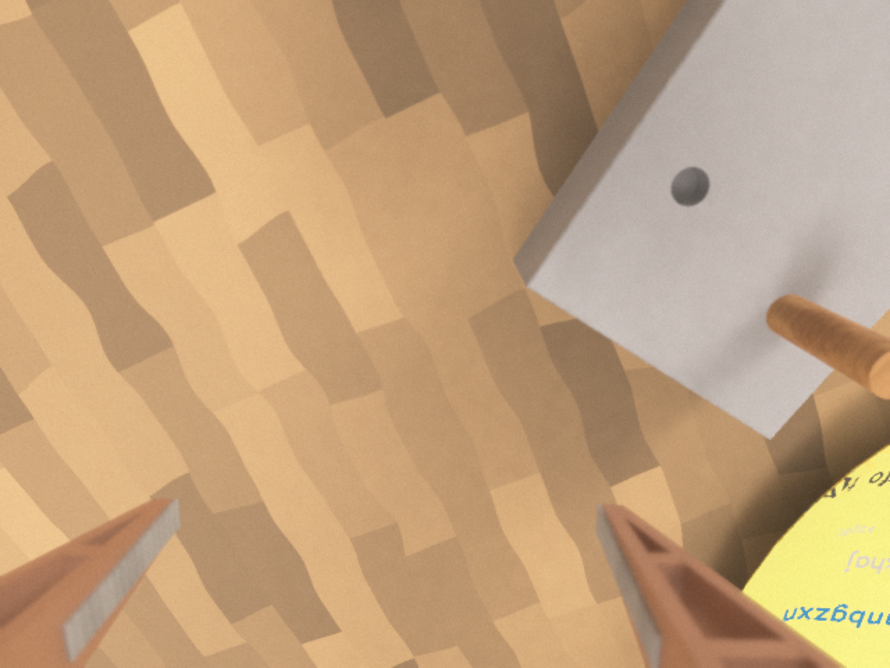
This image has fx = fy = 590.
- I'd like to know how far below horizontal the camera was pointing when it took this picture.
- 71°
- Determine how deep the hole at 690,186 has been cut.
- 0.7 cm
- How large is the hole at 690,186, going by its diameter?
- 0.9 cm
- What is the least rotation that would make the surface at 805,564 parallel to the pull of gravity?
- 70°
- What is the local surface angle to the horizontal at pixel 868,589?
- 0°
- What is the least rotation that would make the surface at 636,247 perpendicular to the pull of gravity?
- 0°
